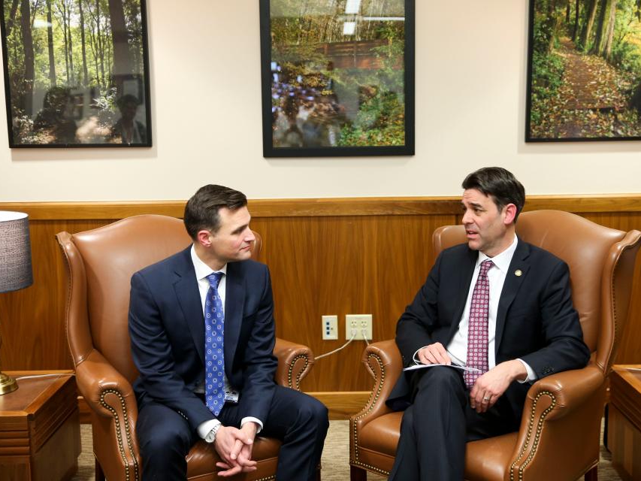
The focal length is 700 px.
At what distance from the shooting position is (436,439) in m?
2.28

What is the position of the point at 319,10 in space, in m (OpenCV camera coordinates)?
(0.00, -1.12, 3.41)

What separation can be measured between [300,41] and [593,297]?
1.82 metres

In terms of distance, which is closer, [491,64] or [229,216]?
[229,216]

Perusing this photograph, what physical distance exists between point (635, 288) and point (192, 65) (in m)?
2.51

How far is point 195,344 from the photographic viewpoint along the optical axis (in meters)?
2.50

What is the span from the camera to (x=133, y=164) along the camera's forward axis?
140 inches

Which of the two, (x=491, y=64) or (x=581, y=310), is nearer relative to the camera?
(x=581, y=310)

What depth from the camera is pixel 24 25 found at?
11.2ft

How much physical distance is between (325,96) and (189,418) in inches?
70.0

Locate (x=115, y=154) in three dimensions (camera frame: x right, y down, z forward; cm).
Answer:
(-103, -43, 355)

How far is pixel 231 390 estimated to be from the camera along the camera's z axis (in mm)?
2584

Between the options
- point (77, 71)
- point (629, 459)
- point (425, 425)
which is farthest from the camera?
point (77, 71)

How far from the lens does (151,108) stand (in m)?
3.51

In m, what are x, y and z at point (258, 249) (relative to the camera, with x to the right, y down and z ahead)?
(-0.26, 0.04, 3.00)

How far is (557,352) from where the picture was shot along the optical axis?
2.48 m

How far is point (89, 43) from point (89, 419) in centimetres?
191

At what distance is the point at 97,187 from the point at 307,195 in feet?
3.48

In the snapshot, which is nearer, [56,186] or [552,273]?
[552,273]

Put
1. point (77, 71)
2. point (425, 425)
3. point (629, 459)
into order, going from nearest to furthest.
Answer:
point (425, 425)
point (629, 459)
point (77, 71)

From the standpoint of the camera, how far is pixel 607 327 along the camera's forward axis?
8.42 feet

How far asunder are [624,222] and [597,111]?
57cm

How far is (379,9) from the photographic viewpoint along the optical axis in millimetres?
3412
